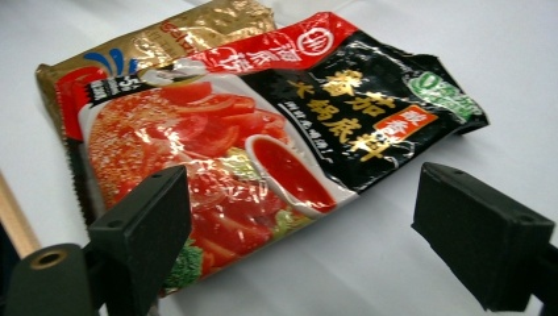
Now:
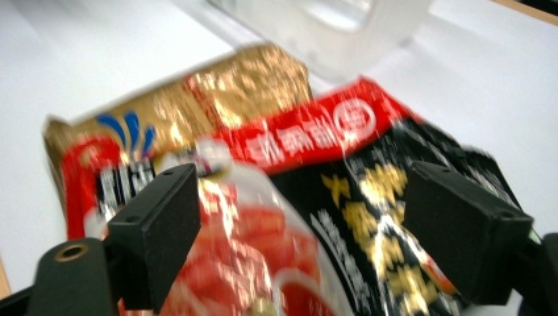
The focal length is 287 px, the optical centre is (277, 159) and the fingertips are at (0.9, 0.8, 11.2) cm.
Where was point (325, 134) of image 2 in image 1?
[289, 54]
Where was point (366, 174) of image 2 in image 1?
[327, 79]
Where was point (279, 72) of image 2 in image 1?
[246, 14]
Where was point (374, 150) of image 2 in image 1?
[334, 61]
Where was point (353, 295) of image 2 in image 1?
[317, 151]
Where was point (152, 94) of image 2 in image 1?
[132, 35]
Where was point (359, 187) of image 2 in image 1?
[321, 87]
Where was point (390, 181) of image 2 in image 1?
[348, 81]
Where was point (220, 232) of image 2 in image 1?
[198, 112]
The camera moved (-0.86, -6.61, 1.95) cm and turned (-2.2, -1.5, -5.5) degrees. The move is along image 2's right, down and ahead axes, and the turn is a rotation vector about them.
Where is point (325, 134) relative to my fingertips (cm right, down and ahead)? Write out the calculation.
Same point in image 1: (289, 54)
Lens distortion: small
Corrected for the turn = (289, 54) rotated by (2.2, 1.5, 5.5) degrees = (307, 43)
Shift in y = 43 - 134 = -91 px
Pixels from centre = 43 - 159 = -116 px
Depth = (focal length × move down - pixels from centre × move ahead) / shift = (287 × (-6.61) - (-116) × 1.95) / (-91) = (-1897.07 - (-226.2)) / (-91) = -1670.87 / (-91) = 18.4 cm
Right of the camera = (x - centre x) × depth / focal length = (325 - 277) × 18.4 / 287 = 3.1 cm
Down from the camera = (y - centre y) × depth / focal length = (134 - 159) × 18.4 / 287 = -1.6 cm
From the fingertips = (right, down, depth) - fingertips = (3.1, -1.6, 18.4) - (0.9, 0.8, 11.2) = (2.2, -2.4, 7.2) cm
Between the fingers? no
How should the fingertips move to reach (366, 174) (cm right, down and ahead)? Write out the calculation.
Same point in image 1: (327, 79)
Lens distortion: small
Corrected for the turn = (327, 79) rotated by (2.2, 1.5, 5.5) degrees = (343, 72)
Shift in y = 72 - 174 = -102 px
Pixels from centre = 72 - 159 = -87 px
Depth = (focal length × move down - pixels from centre × move ahead) / shift = (287 × (-6.61) - (-87) × 1.95) / (-102) = (-1897.07 - (-169.65)) / (-102) = -1727.42 / (-102) = 16.9 cm
Right of the camera = (x - centre x) × depth / focal length = (366 - 277) × 16.9 / 287 = 5.2 cm
Down from the camera = (y - centre y) × depth / focal length = (174 - 159) × 16.9 / 287 = 0.9 cm
From the fingertips = (right, down, depth) - fingertips = (5.2, 0.9, 16.9) - (0.9, 0.8, 11.2) = (4.3, 0.1, 5.7) cm
Between the fingers? no
